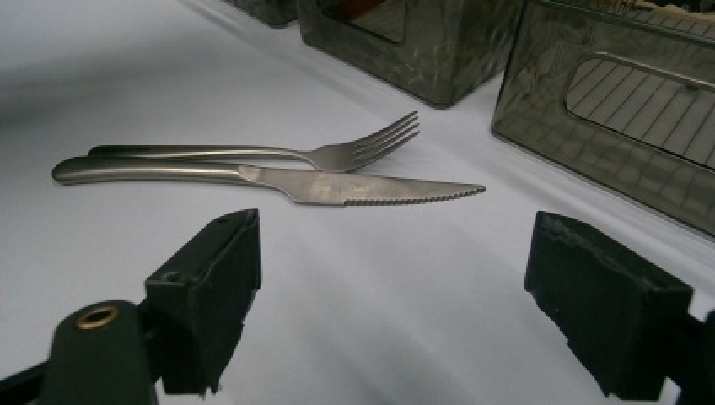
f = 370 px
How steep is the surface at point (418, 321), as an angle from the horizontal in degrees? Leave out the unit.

0

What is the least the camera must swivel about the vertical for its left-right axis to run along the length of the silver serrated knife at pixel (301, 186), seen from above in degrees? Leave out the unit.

7

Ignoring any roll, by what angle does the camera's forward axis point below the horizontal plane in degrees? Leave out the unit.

48

